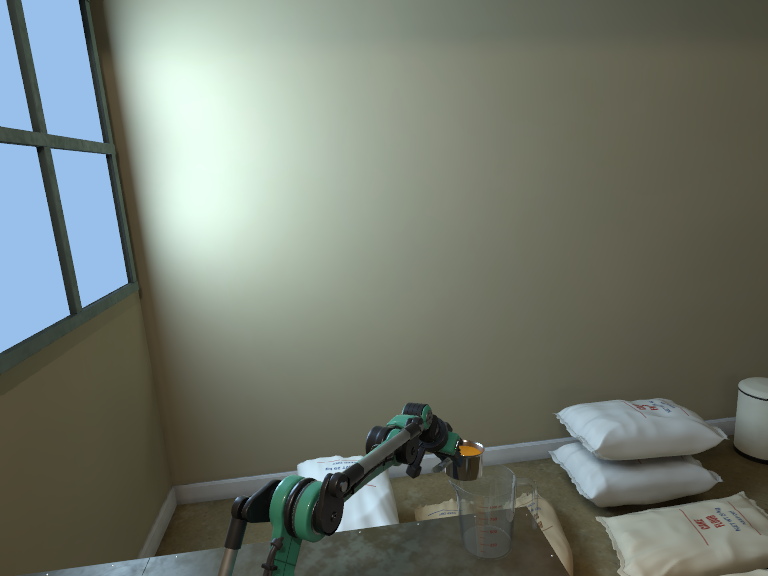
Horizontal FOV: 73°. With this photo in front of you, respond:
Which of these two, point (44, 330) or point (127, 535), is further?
point (127, 535)

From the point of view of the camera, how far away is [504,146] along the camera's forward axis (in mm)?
2385

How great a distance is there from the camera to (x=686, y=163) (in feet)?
8.223

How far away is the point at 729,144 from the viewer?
2512mm

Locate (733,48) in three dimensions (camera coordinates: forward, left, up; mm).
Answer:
(2416, -1640, 1124)

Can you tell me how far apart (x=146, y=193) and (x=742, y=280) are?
9.689 feet

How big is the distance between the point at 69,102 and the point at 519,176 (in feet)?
6.072

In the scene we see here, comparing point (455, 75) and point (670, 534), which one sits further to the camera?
point (455, 75)

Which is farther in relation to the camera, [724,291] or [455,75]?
[724,291]

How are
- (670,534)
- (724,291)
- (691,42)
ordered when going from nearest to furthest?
(670,534) < (691,42) < (724,291)

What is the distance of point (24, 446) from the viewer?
140.1 centimetres

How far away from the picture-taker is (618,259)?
2569 millimetres

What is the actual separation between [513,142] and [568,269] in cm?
68.1

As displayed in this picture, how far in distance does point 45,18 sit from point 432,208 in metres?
1.602

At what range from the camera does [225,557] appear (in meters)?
0.548

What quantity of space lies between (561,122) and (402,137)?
75.0cm

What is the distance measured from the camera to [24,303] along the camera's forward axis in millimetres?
1438

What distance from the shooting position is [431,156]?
2355 mm

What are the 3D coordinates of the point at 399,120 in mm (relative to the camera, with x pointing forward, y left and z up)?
(2305, -69, 750)

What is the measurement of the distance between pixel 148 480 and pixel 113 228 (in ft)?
3.597

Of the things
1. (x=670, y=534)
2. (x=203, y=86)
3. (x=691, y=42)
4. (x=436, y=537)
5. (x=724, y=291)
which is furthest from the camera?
(x=724, y=291)

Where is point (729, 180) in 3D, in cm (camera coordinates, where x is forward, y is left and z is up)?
(255.1, -171.2, 53.3)

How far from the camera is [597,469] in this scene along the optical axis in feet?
7.544
